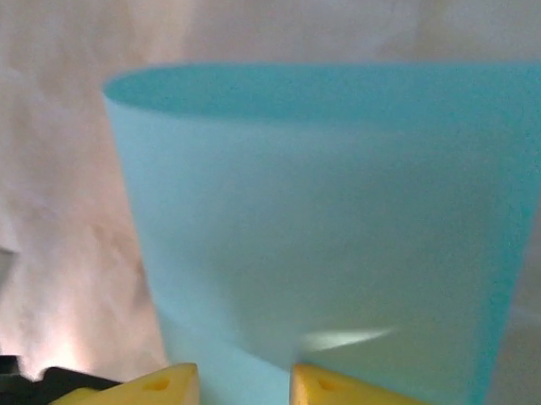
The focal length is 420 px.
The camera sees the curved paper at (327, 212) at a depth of 10.0 centimeters.
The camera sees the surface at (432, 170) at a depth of 8.7 centimeters.
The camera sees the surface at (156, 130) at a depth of 13.4 centimeters.
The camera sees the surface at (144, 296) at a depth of 16.3 centimeters.
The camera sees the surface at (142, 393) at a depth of 7.2 centimeters.
